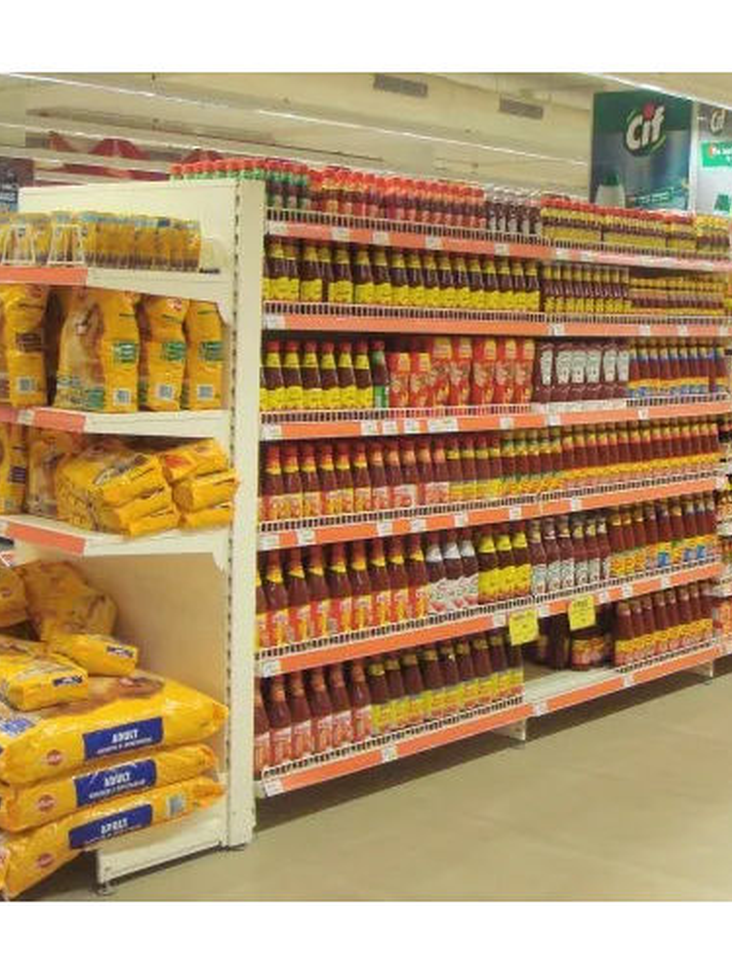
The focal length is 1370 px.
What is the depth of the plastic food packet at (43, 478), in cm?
408.6
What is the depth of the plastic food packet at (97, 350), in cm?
382.8
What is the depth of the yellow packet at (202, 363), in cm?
403.5
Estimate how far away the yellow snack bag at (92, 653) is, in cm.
412.9
